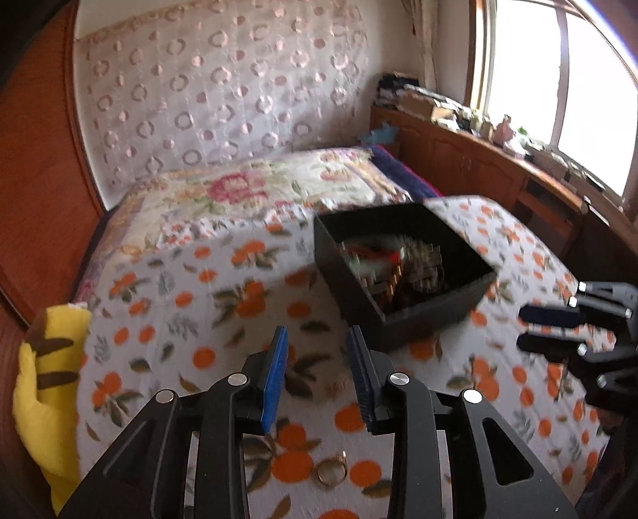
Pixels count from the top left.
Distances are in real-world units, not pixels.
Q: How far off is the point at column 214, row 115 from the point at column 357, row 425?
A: 2028 mm
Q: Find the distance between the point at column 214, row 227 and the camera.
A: 628 mm
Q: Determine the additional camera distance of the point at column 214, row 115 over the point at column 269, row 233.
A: 1174 mm
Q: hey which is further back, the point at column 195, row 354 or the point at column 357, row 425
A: the point at column 195, row 354
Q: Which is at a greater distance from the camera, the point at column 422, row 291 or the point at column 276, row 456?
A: the point at column 422, row 291
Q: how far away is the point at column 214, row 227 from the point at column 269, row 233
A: 412 mm
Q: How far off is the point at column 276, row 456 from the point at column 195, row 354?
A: 105 mm
